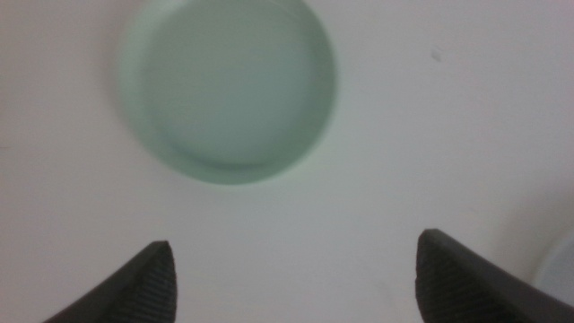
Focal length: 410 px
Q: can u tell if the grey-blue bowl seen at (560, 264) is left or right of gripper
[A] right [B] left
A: A
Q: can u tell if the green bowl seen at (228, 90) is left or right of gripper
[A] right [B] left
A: B
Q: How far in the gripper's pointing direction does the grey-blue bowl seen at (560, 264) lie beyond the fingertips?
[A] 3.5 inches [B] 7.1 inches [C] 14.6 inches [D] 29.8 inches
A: B
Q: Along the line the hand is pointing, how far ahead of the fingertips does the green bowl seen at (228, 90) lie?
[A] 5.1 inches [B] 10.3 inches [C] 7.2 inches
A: B
